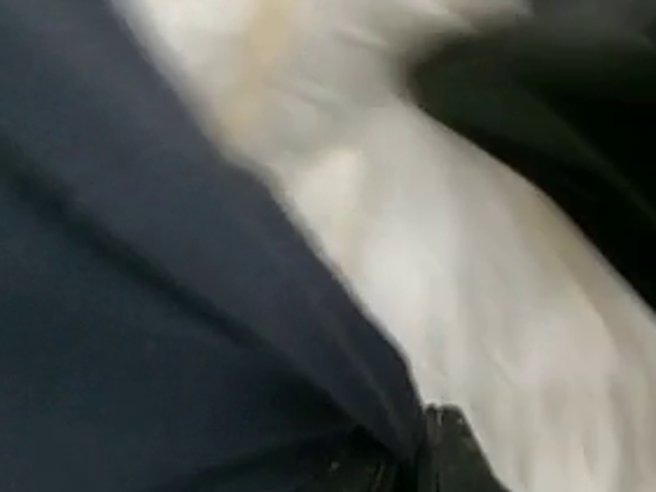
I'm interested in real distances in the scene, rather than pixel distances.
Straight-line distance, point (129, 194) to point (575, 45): 11.1 centimeters.
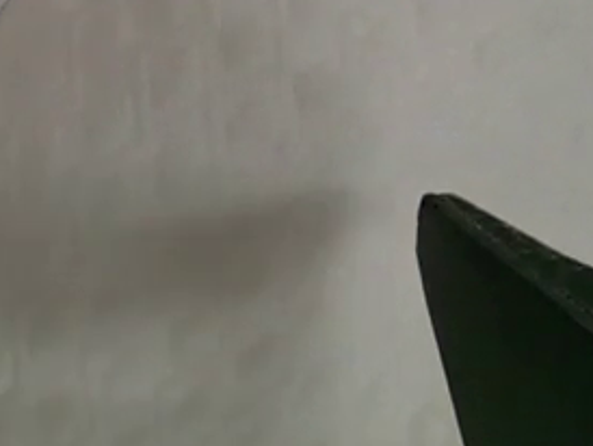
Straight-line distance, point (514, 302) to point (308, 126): 6.8 centimeters.
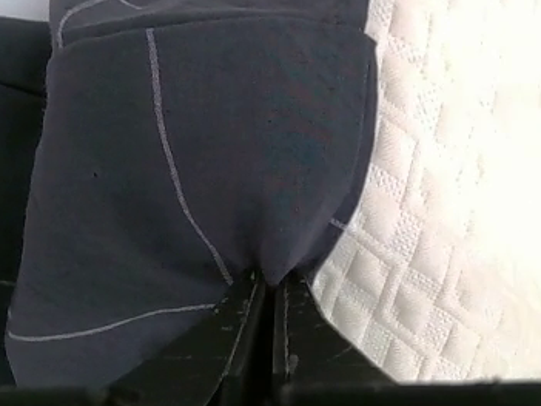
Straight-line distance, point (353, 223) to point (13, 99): 13.7 centimeters.
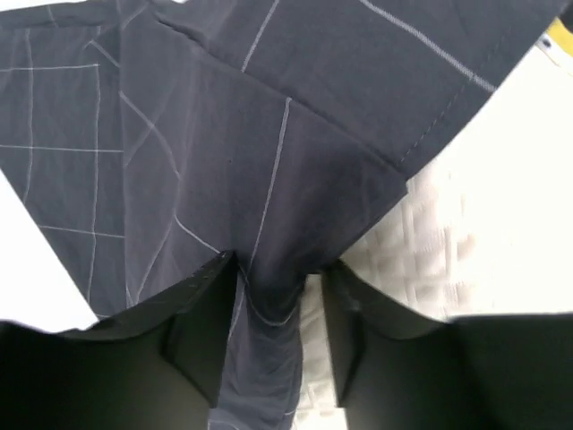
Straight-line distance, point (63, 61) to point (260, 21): 34.6 centimeters.
